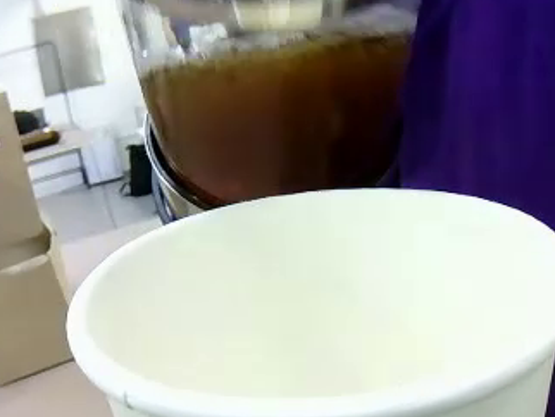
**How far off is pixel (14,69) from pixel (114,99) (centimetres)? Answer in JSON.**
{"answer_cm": 108}

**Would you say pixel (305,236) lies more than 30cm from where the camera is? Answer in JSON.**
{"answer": false}

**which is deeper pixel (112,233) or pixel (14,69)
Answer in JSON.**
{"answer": "pixel (14,69)"}

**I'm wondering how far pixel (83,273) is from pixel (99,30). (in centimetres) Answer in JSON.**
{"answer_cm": 590}

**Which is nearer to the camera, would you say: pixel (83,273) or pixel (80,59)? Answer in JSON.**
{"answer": "pixel (83,273)"}

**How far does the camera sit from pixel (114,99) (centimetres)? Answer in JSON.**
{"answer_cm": 623}

